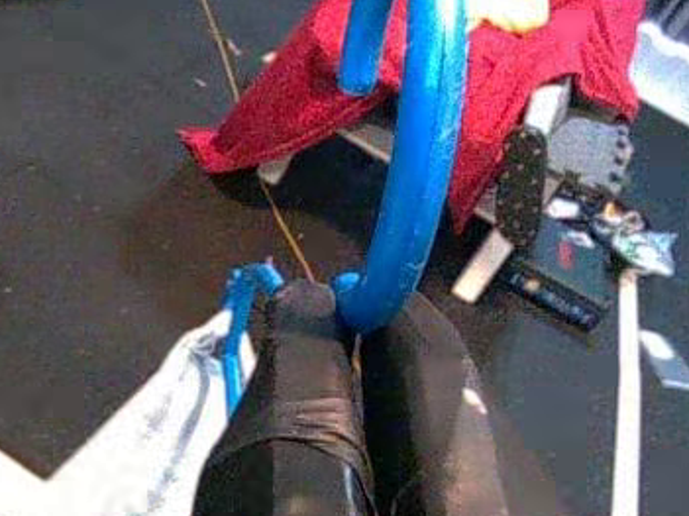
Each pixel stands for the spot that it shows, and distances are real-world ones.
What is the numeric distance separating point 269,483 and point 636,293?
1.803 meters

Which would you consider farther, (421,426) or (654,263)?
(654,263)

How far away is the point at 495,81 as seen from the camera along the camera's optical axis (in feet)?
3.942

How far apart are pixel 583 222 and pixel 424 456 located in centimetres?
176.7

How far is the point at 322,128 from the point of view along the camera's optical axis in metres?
1.263

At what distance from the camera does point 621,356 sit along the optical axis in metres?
1.566

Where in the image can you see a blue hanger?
(424, 112)

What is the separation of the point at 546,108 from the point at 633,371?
0.628m

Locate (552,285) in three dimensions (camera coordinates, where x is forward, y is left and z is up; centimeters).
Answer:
(154.9, -39.2, -5.1)

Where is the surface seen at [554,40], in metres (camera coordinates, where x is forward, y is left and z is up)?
(1.263, -0.329, 0.344)

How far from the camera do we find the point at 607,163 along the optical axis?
49.39 inches

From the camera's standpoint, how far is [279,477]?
65 mm

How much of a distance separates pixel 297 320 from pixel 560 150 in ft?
3.963

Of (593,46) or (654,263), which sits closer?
(593,46)

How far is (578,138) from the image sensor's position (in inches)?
49.87

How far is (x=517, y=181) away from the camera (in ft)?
3.667

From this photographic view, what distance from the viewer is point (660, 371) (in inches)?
62.18

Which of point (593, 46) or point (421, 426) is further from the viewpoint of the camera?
point (593, 46)
